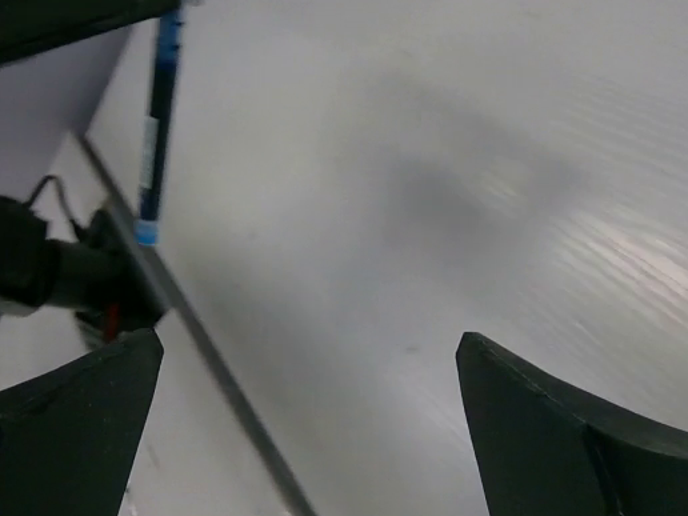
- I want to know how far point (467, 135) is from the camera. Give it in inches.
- Estimated at 11 inches.
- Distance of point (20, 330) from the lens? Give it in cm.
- About 64 centimetres from the camera.
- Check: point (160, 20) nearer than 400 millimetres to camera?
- Yes.
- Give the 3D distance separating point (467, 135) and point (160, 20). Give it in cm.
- 17 centimetres or so.
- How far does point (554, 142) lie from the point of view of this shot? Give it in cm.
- Point (554, 142) sits about 26 centimetres away.
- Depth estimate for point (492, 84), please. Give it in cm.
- 29 centimetres from the camera.
